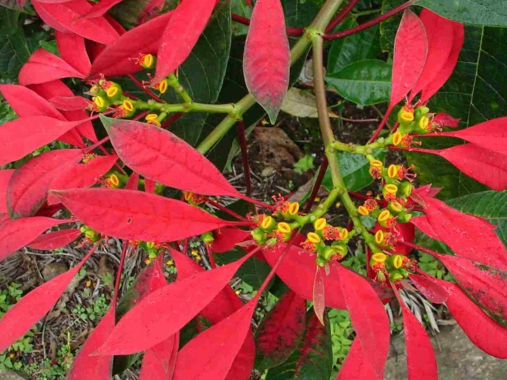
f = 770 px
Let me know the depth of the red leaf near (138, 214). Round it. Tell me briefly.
That's 49 cm.

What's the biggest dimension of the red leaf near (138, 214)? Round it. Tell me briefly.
11 cm, roughly.

